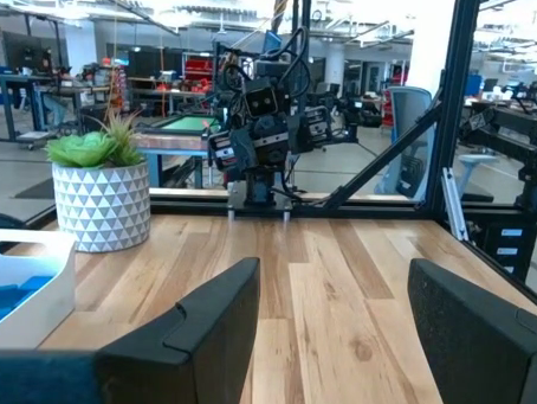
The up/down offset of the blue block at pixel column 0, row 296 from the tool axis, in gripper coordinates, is 16 cm down.
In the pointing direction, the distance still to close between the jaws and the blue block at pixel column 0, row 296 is 24 cm.
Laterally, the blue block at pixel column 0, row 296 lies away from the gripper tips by 32 cm left.
